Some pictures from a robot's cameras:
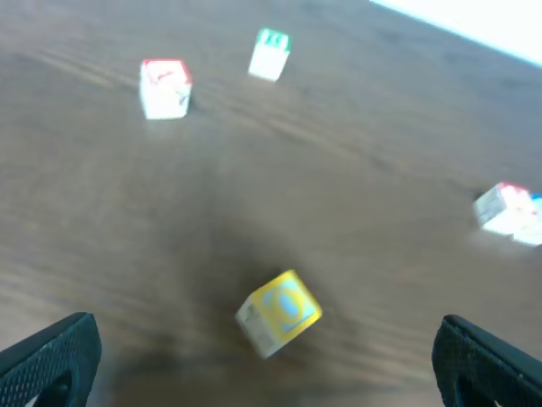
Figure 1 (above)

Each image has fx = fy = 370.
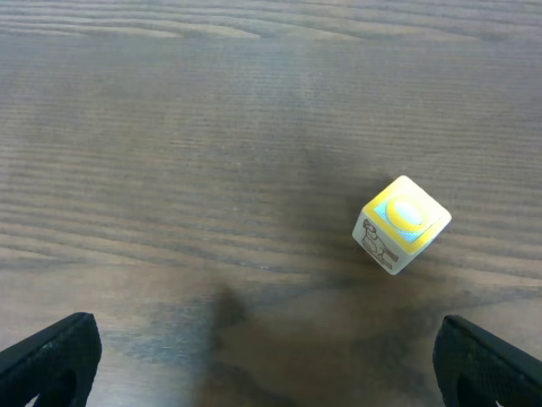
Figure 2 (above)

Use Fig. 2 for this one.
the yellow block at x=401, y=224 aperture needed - 4.0 centimeters.
